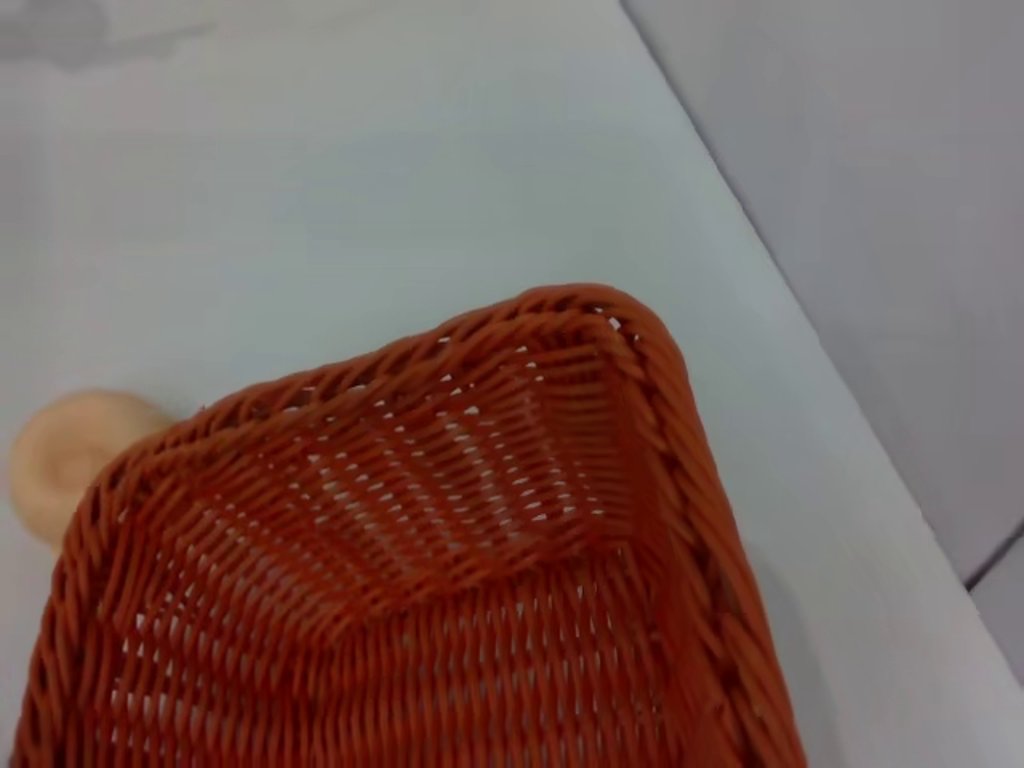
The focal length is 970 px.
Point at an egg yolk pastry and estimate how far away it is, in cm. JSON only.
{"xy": [63, 455], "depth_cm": 34.2}
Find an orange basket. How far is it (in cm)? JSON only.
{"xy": [431, 560], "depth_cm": 34.4}
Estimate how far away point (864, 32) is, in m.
0.351
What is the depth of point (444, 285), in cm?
43.5
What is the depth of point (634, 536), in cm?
34.0
